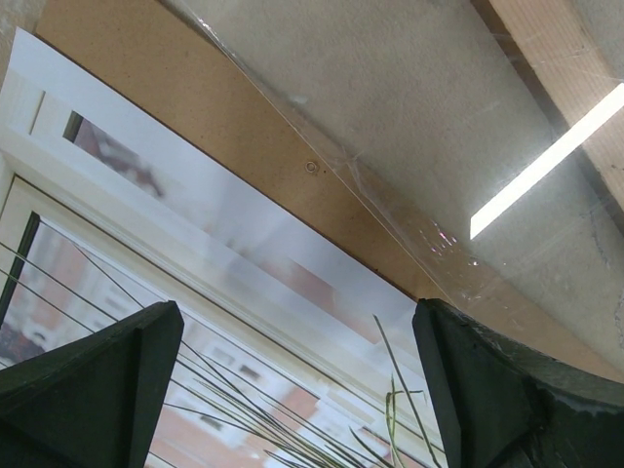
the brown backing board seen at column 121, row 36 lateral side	Left
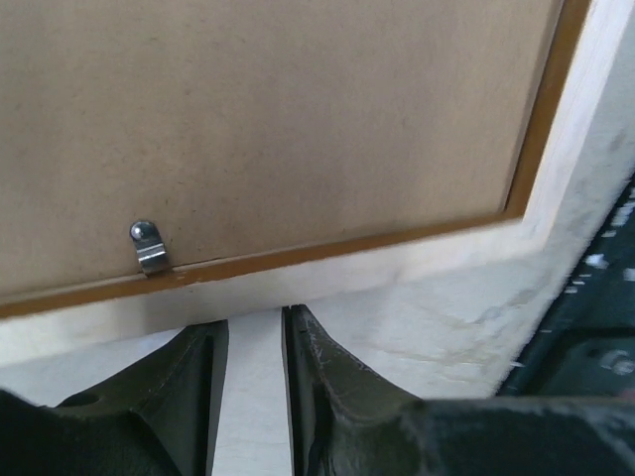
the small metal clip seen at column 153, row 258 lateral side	Left
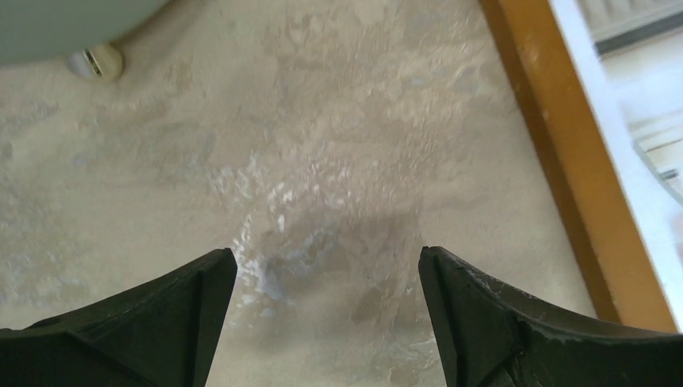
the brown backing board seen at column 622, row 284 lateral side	Right
